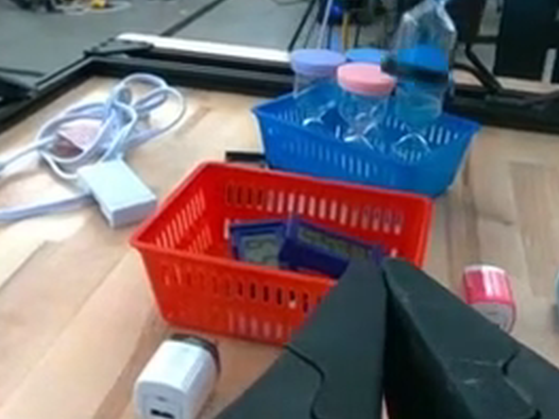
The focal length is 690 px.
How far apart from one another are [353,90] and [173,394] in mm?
270

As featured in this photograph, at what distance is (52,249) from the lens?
462 millimetres

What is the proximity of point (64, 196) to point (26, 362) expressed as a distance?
0.596ft

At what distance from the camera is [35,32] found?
3.884 meters

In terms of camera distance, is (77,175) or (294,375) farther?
(77,175)

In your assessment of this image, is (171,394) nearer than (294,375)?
No

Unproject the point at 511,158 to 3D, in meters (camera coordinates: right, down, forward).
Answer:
(0.218, -0.048, 0.633)

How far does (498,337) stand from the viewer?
76mm

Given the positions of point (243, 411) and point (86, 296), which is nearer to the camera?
point (243, 411)

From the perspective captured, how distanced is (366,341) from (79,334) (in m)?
0.340

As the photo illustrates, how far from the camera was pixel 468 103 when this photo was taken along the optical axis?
709 mm

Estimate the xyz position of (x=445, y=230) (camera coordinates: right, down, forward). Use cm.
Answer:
(12.3, 1.5, 50.7)

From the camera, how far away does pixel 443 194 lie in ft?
1.834

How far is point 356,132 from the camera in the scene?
51.8 centimetres

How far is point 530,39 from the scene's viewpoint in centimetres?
99.1

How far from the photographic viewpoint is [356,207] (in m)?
0.439

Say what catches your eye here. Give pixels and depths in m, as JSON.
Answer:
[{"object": "blue tray", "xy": [364, 143], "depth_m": 0.512}]

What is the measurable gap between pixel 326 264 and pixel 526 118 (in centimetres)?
40.0
